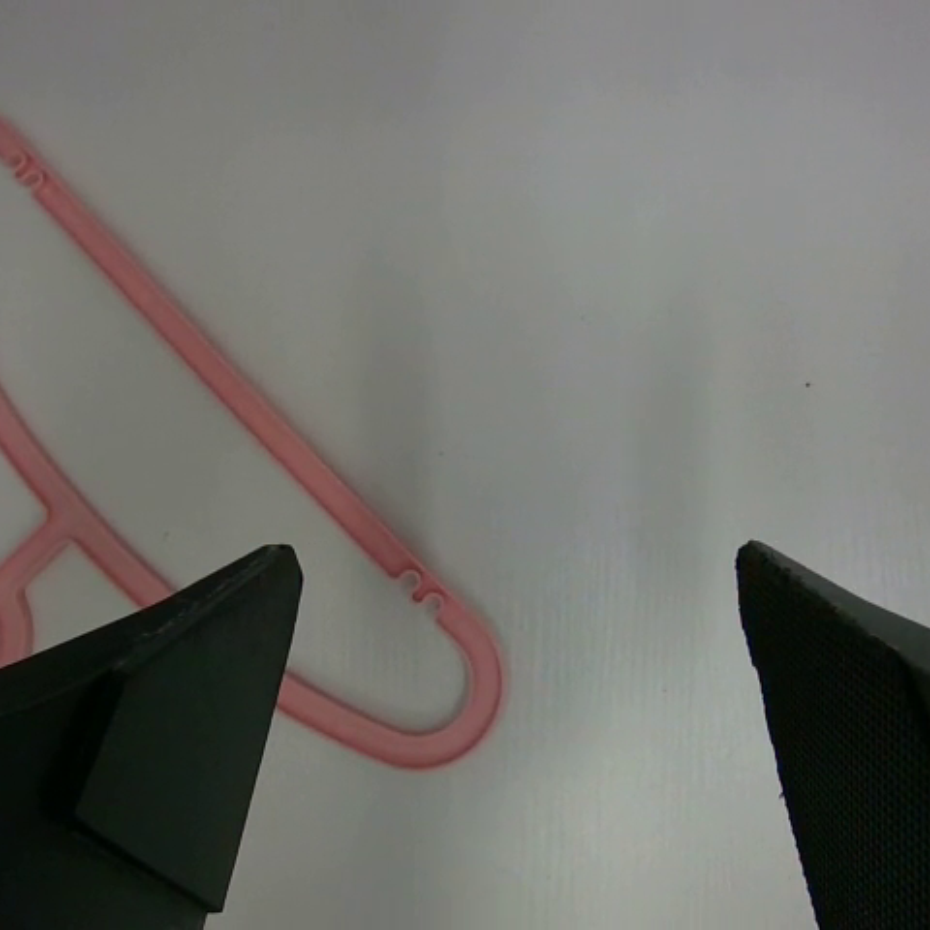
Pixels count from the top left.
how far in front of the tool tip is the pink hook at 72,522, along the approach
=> 0.129 meters
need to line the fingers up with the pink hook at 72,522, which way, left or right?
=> Left
